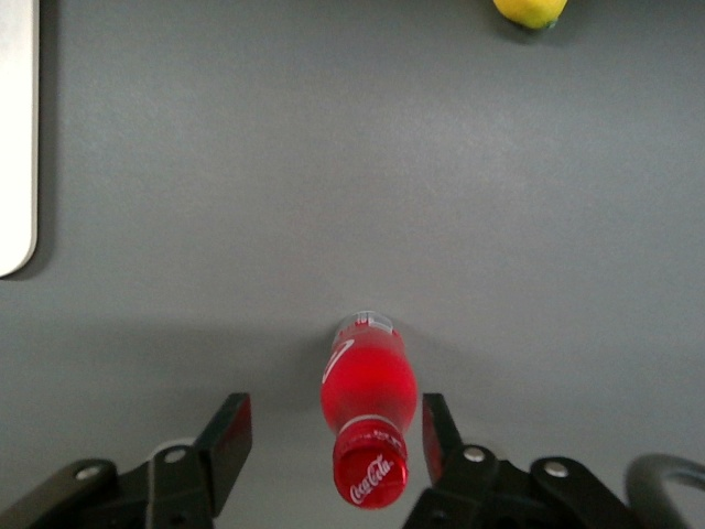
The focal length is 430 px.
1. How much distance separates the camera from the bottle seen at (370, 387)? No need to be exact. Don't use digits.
nineteen centimetres
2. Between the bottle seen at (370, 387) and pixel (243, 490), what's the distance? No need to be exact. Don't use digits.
twenty-two centimetres
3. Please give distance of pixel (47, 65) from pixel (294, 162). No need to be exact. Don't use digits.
twenty centimetres
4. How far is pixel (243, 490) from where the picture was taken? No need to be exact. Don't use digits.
thirty-four centimetres
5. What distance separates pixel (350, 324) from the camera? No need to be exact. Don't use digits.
thirty-one centimetres
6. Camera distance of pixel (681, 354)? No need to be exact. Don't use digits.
thirty-four centimetres
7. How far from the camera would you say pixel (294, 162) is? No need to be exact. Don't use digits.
thirty-two centimetres
